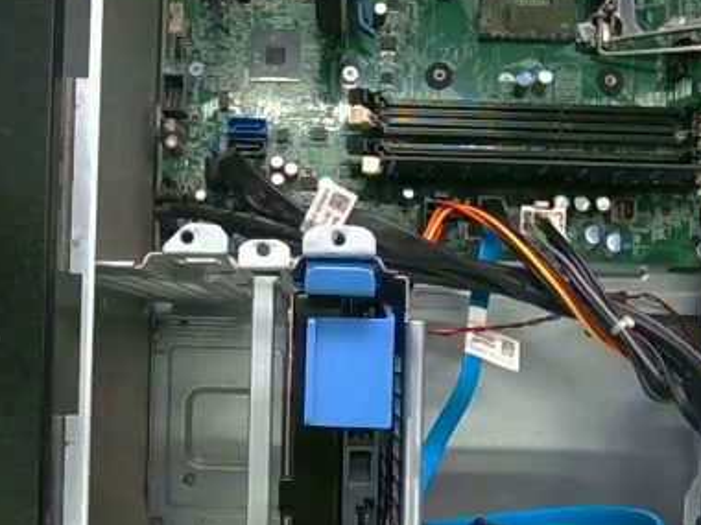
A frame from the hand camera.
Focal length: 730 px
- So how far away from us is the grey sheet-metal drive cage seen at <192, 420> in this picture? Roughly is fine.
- 32 centimeters.
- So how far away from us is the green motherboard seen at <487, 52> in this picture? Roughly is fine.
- 33 centimeters.
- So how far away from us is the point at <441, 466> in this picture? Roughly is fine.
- 33 centimeters.
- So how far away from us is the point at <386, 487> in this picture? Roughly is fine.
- 18 centimeters.
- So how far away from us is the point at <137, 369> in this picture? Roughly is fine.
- 30 centimeters.
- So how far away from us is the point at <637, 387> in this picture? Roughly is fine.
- 33 centimeters.
